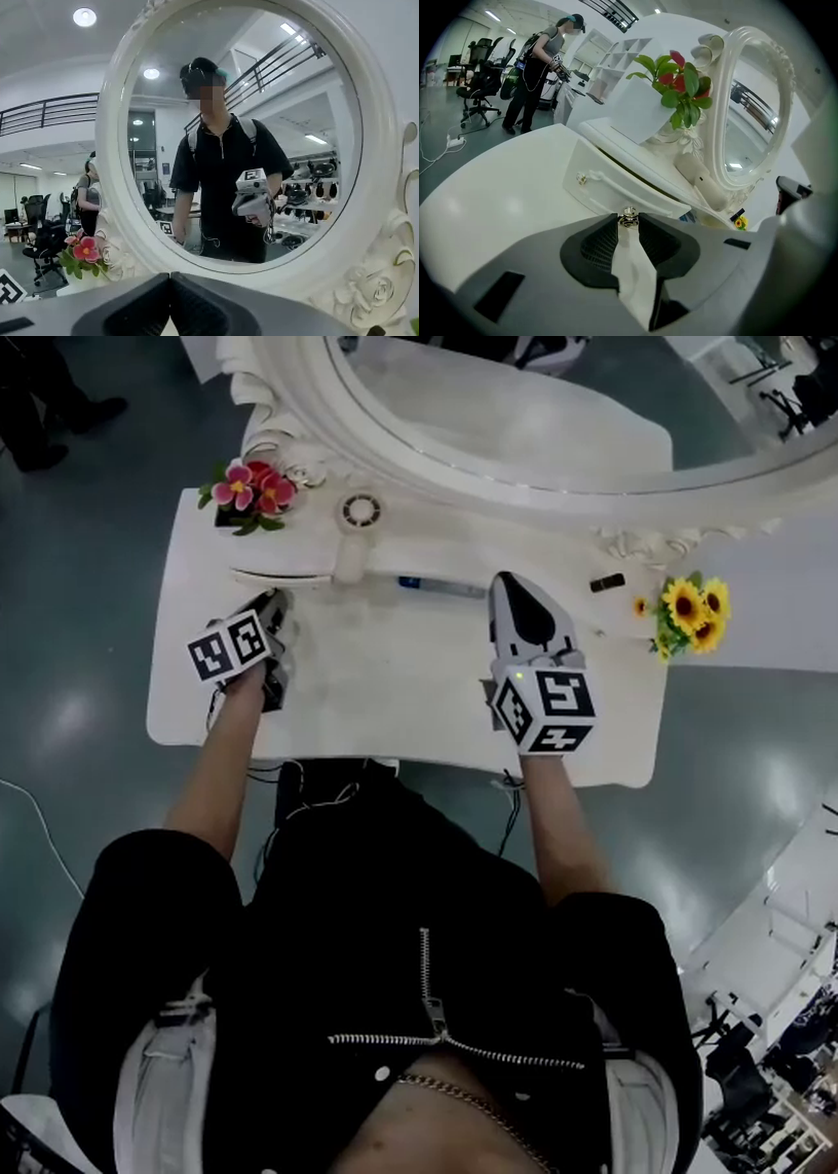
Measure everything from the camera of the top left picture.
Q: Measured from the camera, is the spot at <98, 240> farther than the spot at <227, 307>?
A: Yes.
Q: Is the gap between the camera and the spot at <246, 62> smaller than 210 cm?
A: No.
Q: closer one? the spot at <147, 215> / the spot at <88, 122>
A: The spot at <147, 215>.
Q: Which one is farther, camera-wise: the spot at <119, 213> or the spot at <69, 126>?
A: The spot at <69, 126>.
